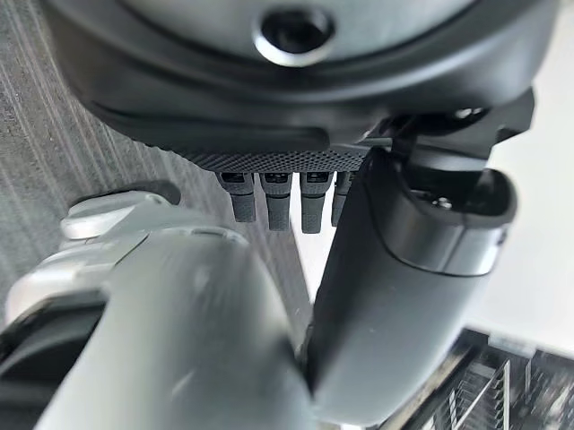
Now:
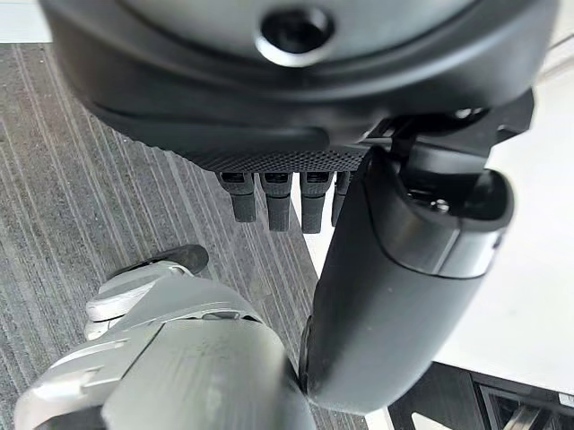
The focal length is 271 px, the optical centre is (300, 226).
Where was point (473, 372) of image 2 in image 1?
hidden
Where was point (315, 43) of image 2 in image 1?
on the gripper
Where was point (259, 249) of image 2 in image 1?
hidden
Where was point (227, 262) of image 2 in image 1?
[198, 198]
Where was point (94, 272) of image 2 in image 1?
[53, 199]
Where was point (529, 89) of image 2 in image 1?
on the gripper
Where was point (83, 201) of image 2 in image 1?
[34, 119]
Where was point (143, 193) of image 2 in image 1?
hidden
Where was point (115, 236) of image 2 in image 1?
[73, 162]
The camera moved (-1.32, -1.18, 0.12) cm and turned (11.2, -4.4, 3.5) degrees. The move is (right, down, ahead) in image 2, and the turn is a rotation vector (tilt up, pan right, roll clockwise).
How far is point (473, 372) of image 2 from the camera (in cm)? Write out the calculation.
Match in image 1: hidden, so can't triangulate
Estimated depth ≈ 46.5 cm
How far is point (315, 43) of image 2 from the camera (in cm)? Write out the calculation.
Match in image 1: it moves with the camera, so can't triangulate
Estimated depth ≈ 4.3 cm
